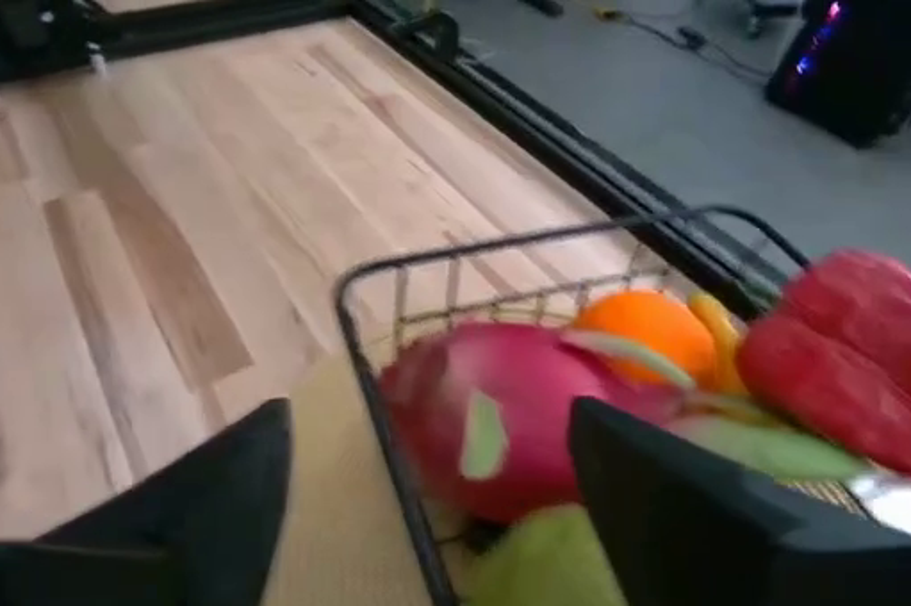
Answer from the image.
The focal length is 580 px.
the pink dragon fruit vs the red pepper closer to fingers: the pink dragon fruit
